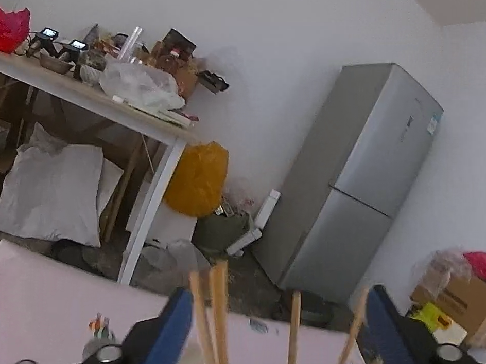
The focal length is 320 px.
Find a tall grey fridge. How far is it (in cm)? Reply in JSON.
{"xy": [361, 174], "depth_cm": 188.3}
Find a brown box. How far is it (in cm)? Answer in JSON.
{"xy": [467, 308], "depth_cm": 121.8}
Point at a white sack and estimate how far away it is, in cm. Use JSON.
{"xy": [52, 200], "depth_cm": 111.9}
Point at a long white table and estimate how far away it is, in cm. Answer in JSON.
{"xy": [83, 92], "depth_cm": 68.1}
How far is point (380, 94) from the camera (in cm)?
174.3
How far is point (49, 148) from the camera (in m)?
1.092
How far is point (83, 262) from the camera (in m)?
1.185
